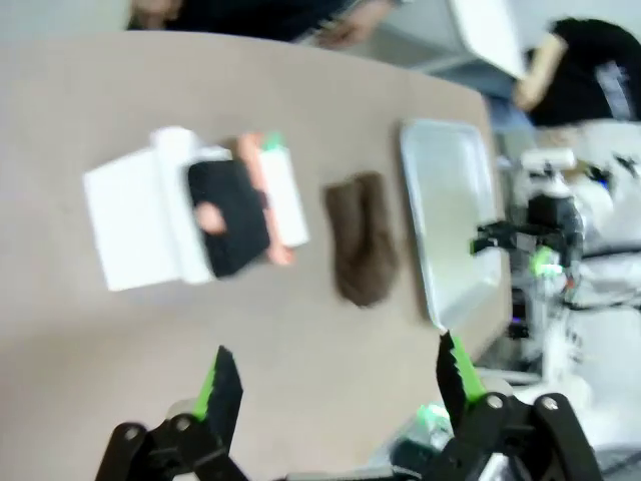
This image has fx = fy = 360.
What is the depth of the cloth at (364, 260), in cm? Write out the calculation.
True span ≈ 17.3 cm
Endpoints: (352, 177), (371, 306)
Span in the image = √((371 - 352)² + (306 - 177)²) = 130 px
Depth = focal length × true span / span in the image = 360 × 17.3 / 130 = 47.9 cm
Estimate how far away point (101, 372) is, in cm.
26.4
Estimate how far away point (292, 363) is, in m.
0.407
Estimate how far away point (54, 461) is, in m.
0.219
